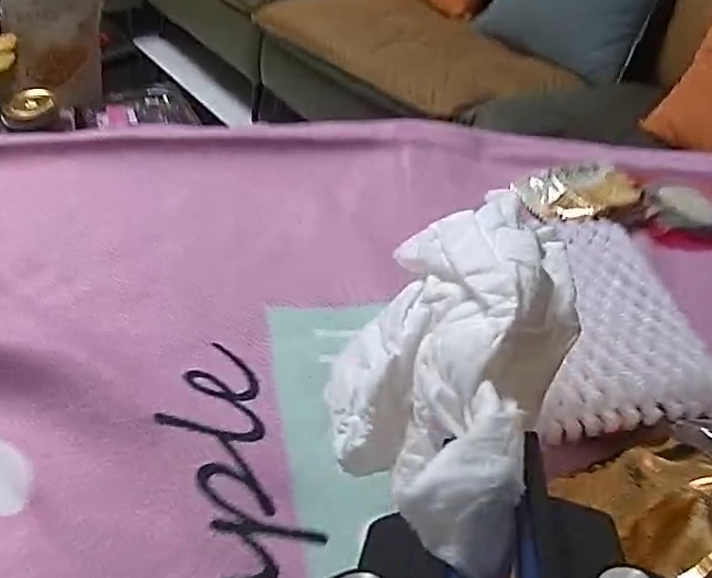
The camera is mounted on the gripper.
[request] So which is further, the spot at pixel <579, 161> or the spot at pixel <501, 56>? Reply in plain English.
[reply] The spot at pixel <501, 56>, I'd say.
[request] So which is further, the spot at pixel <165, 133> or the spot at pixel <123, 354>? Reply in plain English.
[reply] The spot at pixel <165, 133>, I'd say.
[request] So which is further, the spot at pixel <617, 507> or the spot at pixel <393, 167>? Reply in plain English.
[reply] The spot at pixel <393, 167>, I'd say.
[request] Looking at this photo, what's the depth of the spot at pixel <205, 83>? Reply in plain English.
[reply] 199.0 cm from the camera.
